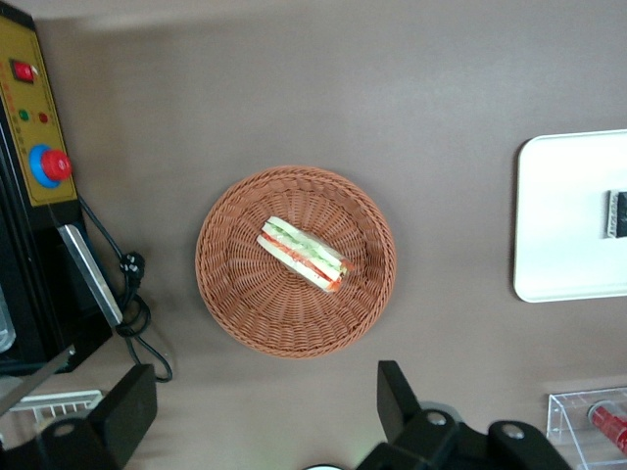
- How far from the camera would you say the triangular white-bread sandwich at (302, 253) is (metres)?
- 0.517 metres.
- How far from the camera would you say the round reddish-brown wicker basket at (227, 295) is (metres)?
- 0.591 metres.
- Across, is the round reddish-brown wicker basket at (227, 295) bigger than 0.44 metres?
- No.
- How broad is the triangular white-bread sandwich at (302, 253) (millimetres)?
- 52 millimetres.
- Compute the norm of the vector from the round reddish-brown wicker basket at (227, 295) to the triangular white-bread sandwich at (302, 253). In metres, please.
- 0.155 metres.
